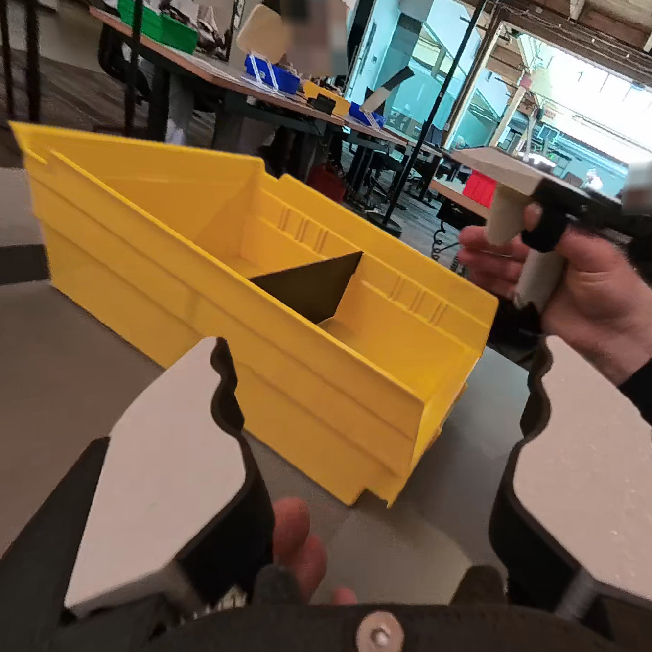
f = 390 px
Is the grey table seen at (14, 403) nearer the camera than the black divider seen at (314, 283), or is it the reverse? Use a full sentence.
Between the grey table seen at (14, 403) and the black divider seen at (314, 283), the lens is nearest to the grey table.

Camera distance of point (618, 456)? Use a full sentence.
The distance from the camera to point (618, 456) is 2.7in.

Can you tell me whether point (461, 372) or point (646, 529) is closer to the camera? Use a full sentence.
In this photo, of point (461, 372) and point (646, 529), the one closer to the camera is point (646, 529).

